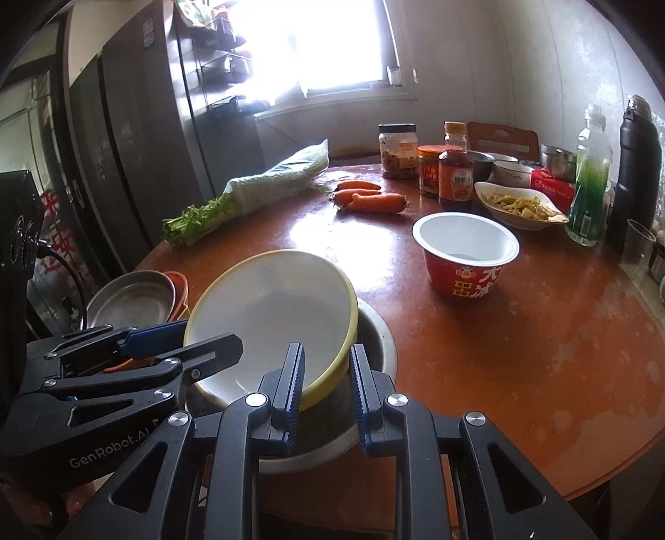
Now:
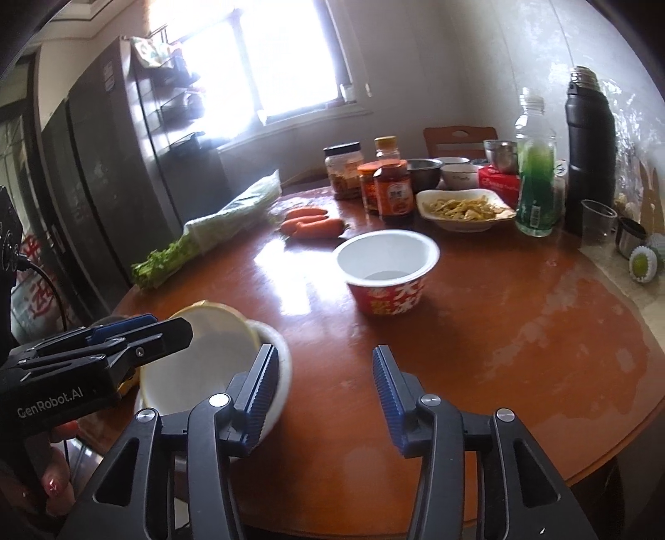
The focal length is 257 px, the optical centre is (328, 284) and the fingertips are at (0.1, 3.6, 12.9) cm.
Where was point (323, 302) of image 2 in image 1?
[386, 278]
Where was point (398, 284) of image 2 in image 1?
[487, 266]
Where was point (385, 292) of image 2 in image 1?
[473, 273]
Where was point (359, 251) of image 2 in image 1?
[440, 228]
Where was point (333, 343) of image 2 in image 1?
[411, 321]
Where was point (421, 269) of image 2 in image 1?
[506, 256]
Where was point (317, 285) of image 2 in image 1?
[375, 259]
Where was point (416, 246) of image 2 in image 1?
[495, 234]
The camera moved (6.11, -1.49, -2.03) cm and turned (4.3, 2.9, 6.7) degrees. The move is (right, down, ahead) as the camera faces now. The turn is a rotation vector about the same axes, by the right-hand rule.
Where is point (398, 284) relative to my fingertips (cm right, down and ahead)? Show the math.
Same point in image 1: (487, 266)
Lens distortion: too large to triangulate
Depth: about 20.4 cm
Right of the camera: about 5.8 cm
Down from the camera: about 0.0 cm
From the fingertips = (right, down, depth) - fingertips = (5.8, 0.0, 20.4) - (0.1, 3.6, 12.9) = (5.7, -3.6, 7.5) cm
Is that point where the fingertips would close? no
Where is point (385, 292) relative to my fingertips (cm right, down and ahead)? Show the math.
Same point in image 1: (473, 273)
Lens distortion: too large to triangulate
Depth: about 22.0 cm
Right of the camera = (x - centre x) * depth / focal length = (385 - 328) * 22.0 / 257 = 4.9 cm
Down from the camera = (y - centre y) * depth / focal length = (292 - 284) * 22.0 / 257 = 0.7 cm
From the fingertips = (right, down, depth) - fingertips = (4.9, 0.7, 22.0) - (0.1, 3.6, 12.9) = (4.8, -2.9, 9.1) cm
Is that point where the fingertips would close? no
